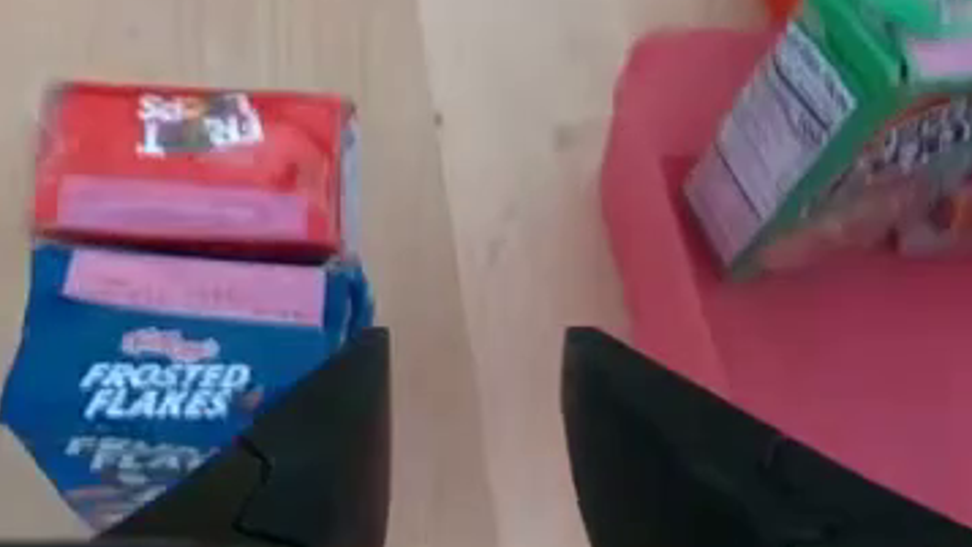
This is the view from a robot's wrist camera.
What depth would a depth sensor at the camera report for the red box at (197,167)? Roughly is fine.
=> Looks like 20 cm.
For alignment with the blue box at (181,371), is a rightward move of the end effector required? (Y/N)
=> N
Which side of the fingers is the red box at (197,167) on, and how far over? Roughly is fine.
=> Roughly 5 cm left.
Tell me how much farther the gripper must advance to line up with the blue box at (181,371). Roughly is fine.
=> 6 cm from the fingertips.
